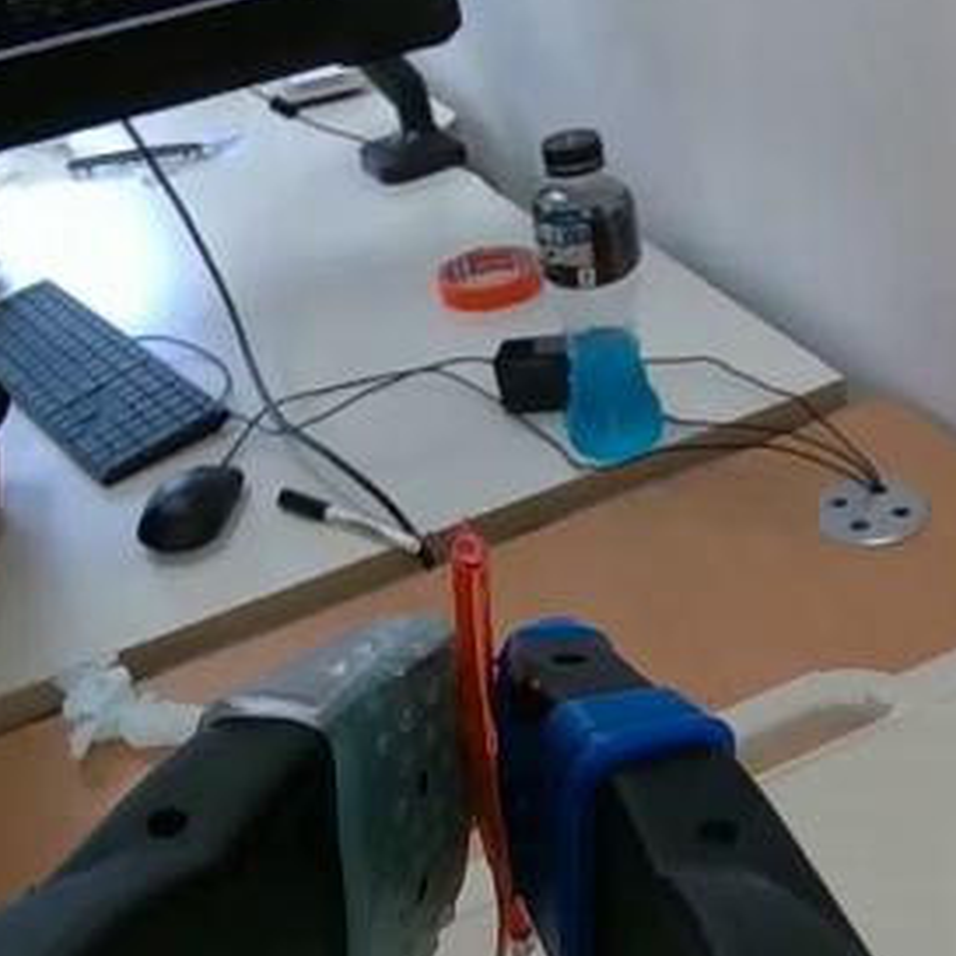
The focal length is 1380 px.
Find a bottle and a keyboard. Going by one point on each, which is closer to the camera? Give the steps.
Bottle: pixel (583, 211), depth ~ 87.7 cm
Keyboard: pixel (85, 383), depth ~ 116.7 cm
Compare the depths: 87.7 < 116.7
Closer: bottle
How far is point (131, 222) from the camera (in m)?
1.48
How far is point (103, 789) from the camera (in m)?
0.80
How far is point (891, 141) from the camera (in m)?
0.90
